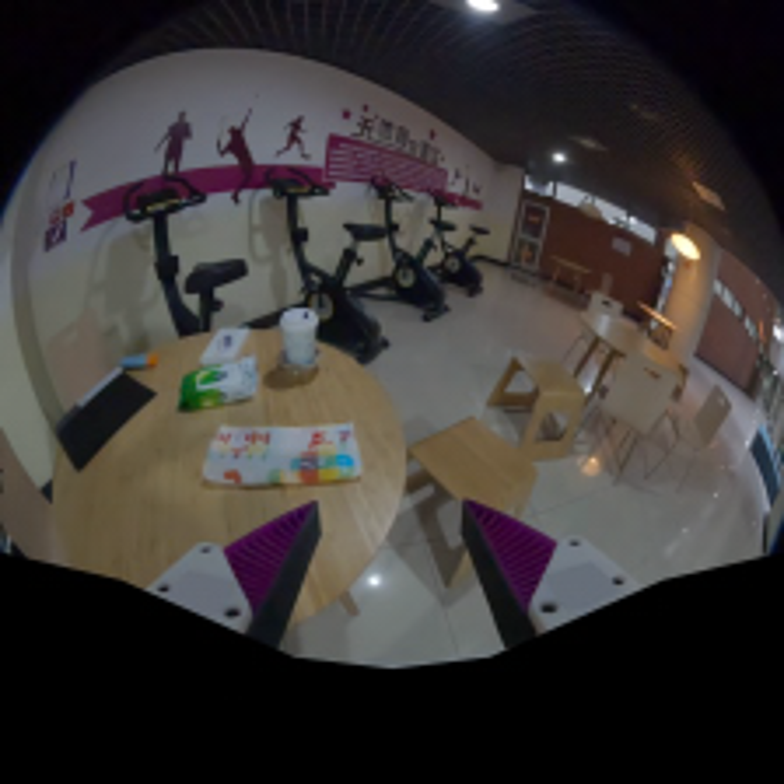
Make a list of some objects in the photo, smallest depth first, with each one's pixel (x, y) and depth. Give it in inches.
1. green wipes package: [232, 383]; 24.6 in
2. white paper cup: [299, 327]; 26.0 in
3. round wooden table: [173, 365]; 28.1 in
4. wooden stool: [467, 460]; 41.1 in
5. black exercise bike: [187, 190]; 53.2 in
6. beige chair: [638, 397]; 53.2 in
7. wooden stool: [554, 390]; 59.9 in
8. round wooden table: [621, 337]; 61.5 in
9. black exercise bike: [344, 323]; 91.2 in
10. beige chair: [600, 302]; 98.0 in
11. black exercise bike: [414, 285]; 132.4 in
12. black exercise bike: [456, 267]; 170.7 in

